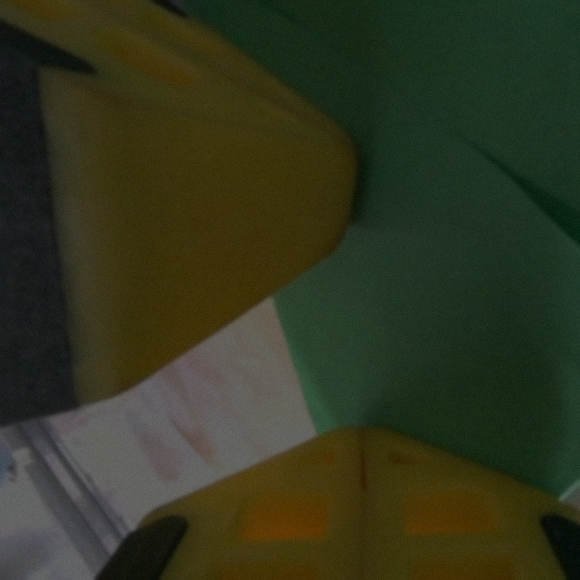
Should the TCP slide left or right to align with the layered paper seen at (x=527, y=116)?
right
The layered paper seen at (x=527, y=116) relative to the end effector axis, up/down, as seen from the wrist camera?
up by 6 cm
